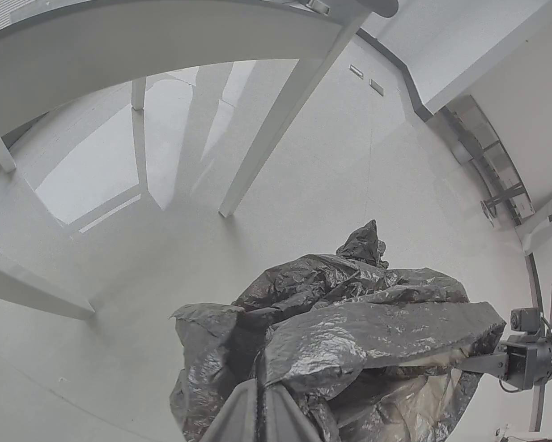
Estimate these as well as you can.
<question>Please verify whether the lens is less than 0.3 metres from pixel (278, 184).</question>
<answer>nope</answer>
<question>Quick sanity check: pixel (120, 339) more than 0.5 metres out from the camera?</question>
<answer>nope</answer>
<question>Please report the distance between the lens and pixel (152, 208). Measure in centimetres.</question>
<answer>About 42.8 centimetres from the camera.</answer>
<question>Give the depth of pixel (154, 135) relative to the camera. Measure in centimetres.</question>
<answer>Approximately 50.5 centimetres.</answer>
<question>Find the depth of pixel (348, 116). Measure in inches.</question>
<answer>That's 38.8 inches.</answer>
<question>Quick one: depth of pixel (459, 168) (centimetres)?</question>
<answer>The depth is 167.2 centimetres.</answer>
